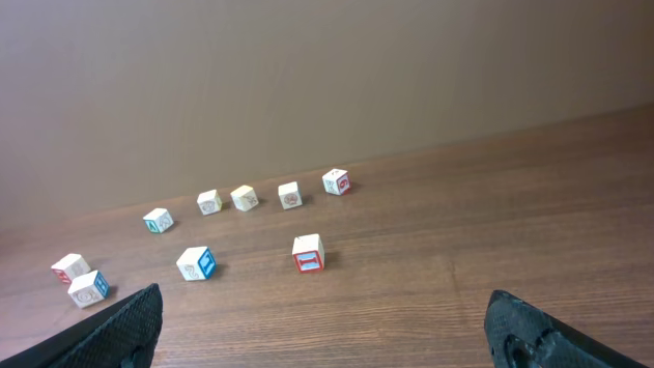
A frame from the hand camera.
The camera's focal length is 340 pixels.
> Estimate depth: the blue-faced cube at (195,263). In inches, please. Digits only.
16.0
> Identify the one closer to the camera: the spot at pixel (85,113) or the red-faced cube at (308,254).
red-faced cube at (308,254)
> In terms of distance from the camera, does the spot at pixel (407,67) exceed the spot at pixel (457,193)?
yes
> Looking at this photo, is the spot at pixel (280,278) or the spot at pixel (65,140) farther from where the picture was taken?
spot at pixel (65,140)
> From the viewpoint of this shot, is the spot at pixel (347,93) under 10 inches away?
no
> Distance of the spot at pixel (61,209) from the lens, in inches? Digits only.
28.3
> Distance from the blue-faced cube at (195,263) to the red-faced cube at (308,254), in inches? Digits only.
5.6
